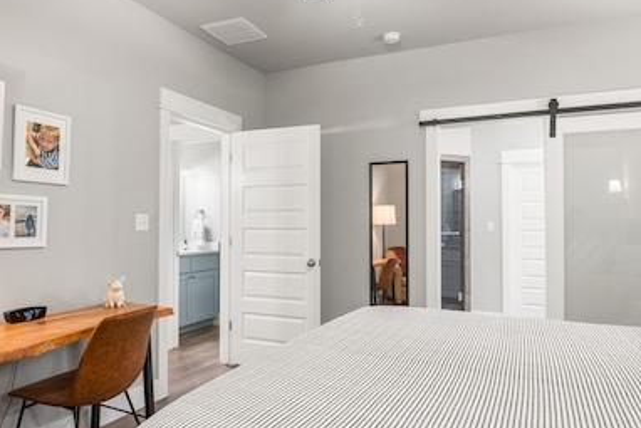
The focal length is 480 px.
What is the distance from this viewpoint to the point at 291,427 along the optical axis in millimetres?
935

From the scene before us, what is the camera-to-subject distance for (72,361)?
2.59 metres

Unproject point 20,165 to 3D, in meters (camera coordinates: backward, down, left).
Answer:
(-2.33, -0.24, 1.51)

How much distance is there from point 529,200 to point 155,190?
4147mm

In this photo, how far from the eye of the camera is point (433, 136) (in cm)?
392

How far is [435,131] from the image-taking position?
3925mm

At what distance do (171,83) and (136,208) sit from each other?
968 millimetres

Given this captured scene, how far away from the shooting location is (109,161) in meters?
2.86

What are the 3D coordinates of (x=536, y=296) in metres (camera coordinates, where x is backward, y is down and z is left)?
(-5.37, 0.94, -2.38)

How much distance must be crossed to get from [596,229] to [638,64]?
1.13 metres

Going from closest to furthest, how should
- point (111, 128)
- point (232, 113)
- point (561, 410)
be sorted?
point (561, 410) < point (111, 128) < point (232, 113)

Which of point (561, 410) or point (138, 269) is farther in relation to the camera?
point (138, 269)

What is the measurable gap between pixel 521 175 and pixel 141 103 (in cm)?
417

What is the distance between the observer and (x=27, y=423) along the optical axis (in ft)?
7.54

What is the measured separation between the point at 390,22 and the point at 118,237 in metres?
2.36

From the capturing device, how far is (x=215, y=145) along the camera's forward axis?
18.4ft

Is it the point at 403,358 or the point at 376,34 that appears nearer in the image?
the point at 403,358

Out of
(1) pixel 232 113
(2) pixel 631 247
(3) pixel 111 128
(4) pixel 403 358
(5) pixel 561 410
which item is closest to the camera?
(5) pixel 561 410

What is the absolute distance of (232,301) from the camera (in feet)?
12.9

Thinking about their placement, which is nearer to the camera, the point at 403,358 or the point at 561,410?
the point at 561,410

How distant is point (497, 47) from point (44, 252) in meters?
3.42

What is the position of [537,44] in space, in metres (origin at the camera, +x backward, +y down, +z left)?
(-3.69, -1.22, -1.57)

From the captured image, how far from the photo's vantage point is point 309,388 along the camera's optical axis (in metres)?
1.17
